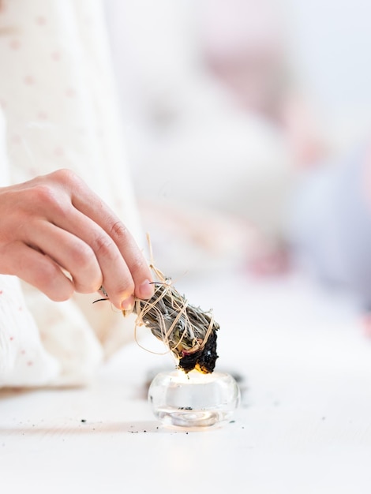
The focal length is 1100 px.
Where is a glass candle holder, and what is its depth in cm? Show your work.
Location: (193, 398)
Edge pixels: (148, 398), (239, 398)
Size in the image = 239 - 148 = 91 px
True size: about 6.5 cm
Distance = focal length * true size / size in the image = 1100 * 6.5 / 91 = 78.6 cm
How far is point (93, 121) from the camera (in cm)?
99.3
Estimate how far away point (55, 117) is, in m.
0.957
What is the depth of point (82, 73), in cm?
98.9
